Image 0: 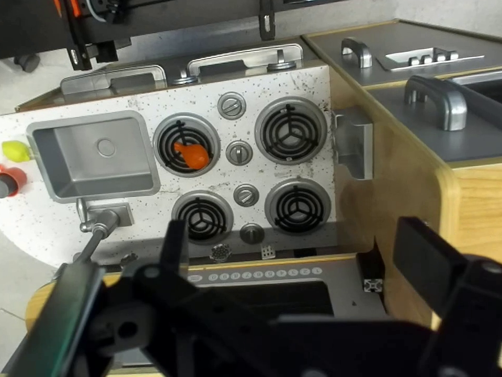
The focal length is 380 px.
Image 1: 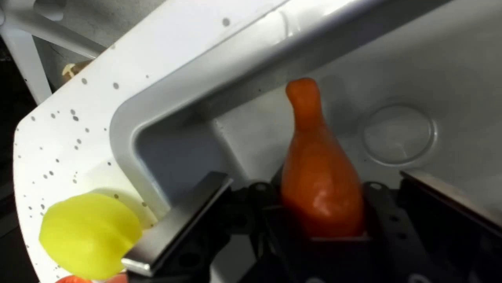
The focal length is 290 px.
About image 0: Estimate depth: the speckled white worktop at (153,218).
812 mm
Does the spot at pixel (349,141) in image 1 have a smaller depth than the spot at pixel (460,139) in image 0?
Yep
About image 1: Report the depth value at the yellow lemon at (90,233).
137 mm
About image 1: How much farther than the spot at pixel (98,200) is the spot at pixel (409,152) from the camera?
26 mm
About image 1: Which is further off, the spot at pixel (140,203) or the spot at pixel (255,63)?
The spot at pixel (140,203)
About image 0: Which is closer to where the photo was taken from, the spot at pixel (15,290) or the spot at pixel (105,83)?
The spot at pixel (105,83)
